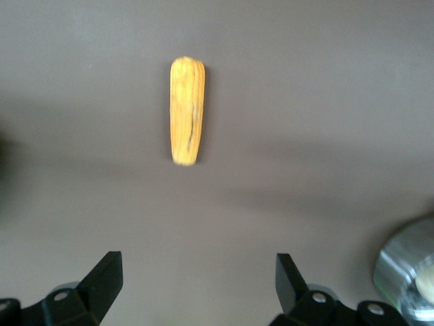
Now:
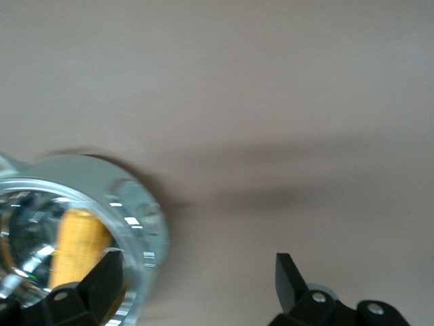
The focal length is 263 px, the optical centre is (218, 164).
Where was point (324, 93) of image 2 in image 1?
[151, 67]
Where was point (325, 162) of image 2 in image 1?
[148, 135]
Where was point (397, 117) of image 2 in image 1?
[220, 108]
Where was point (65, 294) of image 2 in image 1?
on the gripper
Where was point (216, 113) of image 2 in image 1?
[46, 63]
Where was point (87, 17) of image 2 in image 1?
out of view
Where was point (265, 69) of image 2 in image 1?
[95, 30]
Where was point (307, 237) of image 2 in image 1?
[126, 202]
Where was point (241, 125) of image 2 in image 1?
[68, 80]
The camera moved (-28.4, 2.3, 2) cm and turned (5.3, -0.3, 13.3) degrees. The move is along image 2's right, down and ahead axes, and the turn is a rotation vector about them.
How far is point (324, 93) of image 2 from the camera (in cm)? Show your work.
In image 1: (151, 67)
Lens distortion: small
Without the rotation = (151, 67) rotated by (-5.3, 0.3, -13.3) degrees = (137, 111)
Parallax in x = 137 − 324 = -187 px
Pixels from centre = 137 − 218 = -81 px
Depth = (focal length × move right − pixels from centre × move ahead) ÷ parallax = (263 × (-28.4) − (-81) × 2) ÷ (-187) = (-7469.2 − (-162)) ÷ (-187) = -7307.2 ÷ (-187) = 39.1 cm
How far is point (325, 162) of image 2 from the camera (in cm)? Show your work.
In image 1: (148, 135)
Lens distortion: small
Without the rotation = (148, 135) rotated by (-5.3, 0.3, -13.3) degrees = (148, 176)
Parallax in x = 148 − 325 = -177 px
Pixels from centre = 148 − 218 = -70 px
Depth = (focal length × move right − pixels from centre × move ahead) ÷ parallax = (263 × (-28.4) − (-70) × 2) ÷ (-177) = (-7469.2 − (-140)) ÷ (-177) = -7329.2 ÷ (-177) = 41.4 cm
